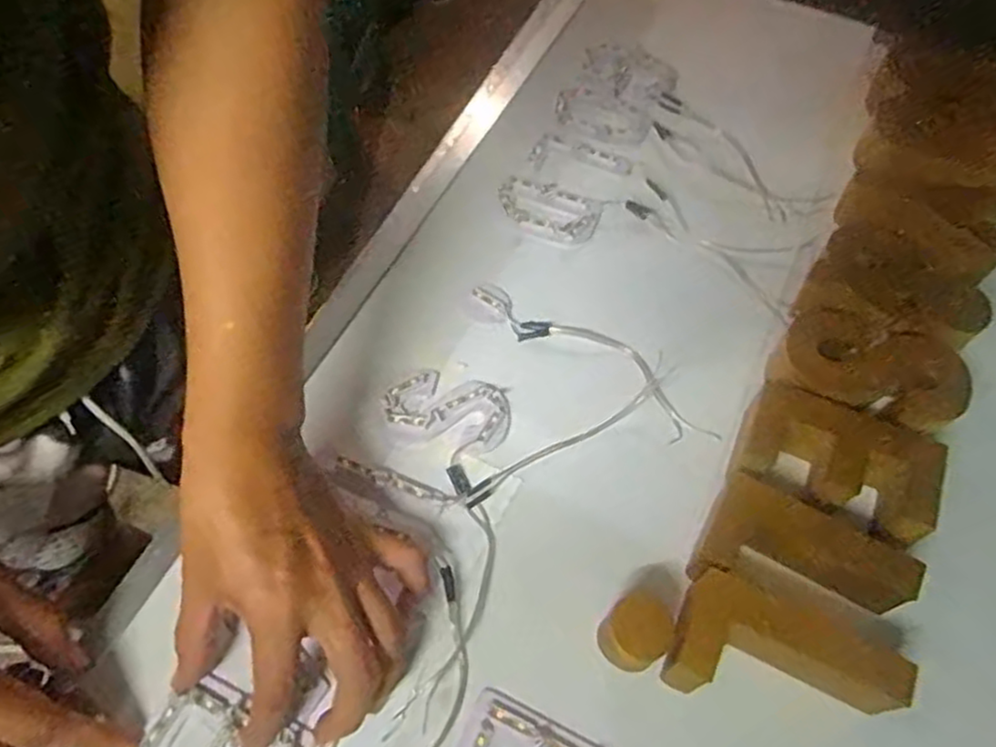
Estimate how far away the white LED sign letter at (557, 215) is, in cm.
56.1
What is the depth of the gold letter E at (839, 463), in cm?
44.3
